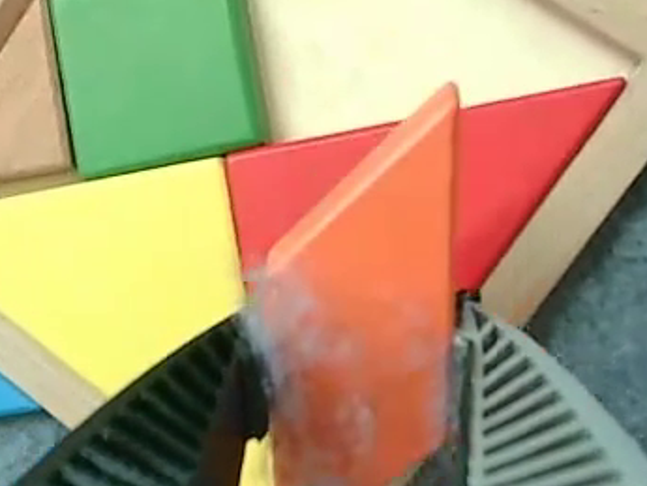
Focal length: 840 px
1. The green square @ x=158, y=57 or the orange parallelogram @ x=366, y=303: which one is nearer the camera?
the orange parallelogram
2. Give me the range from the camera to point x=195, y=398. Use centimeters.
roughly 11 centimeters
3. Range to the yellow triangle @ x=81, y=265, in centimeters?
roughly 16 centimeters
